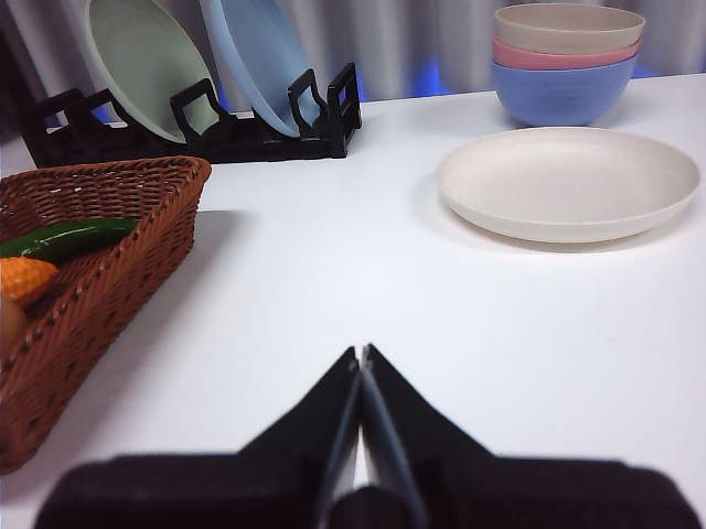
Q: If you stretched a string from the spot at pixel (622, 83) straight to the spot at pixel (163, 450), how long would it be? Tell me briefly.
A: My estimate is 522 millimetres.
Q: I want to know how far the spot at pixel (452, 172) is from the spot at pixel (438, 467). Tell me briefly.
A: My estimate is 418 millimetres.
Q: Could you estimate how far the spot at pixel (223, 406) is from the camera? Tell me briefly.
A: Approximately 274 millimetres.
